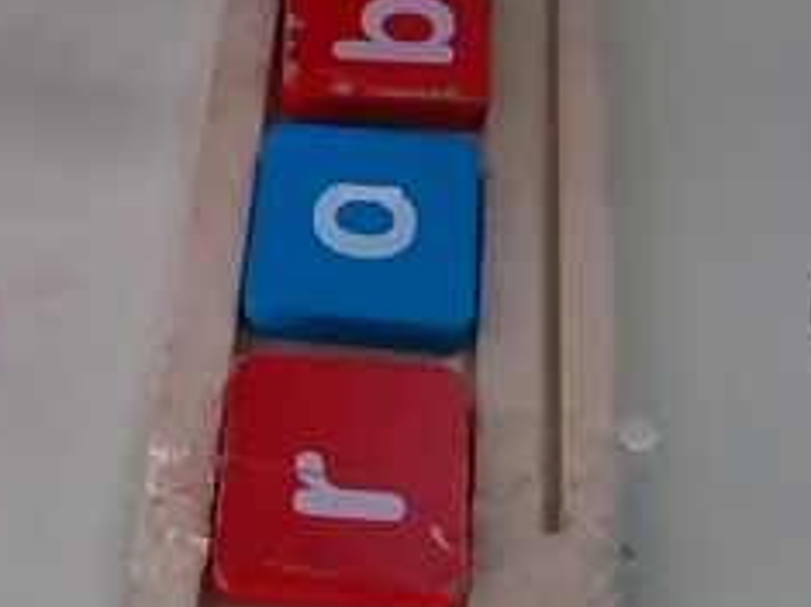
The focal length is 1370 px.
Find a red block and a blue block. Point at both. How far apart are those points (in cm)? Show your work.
Red block: pixel (346, 450), depth ≈ 17.2 cm
Blue block: pixel (360, 256), depth ≈ 18.7 cm
Offset in the image plane ≈ 2.4 cm
Depth offset = 18.7 - 17.2 = 1.5 cm
Total distance = sqrt(offset in the image plane^2 + depth offset^2) = sqrt(2.4^2 + 1.5^2) = 2.8 cm
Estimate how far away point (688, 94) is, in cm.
21.6
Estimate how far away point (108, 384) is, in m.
0.19
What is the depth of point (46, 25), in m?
0.22
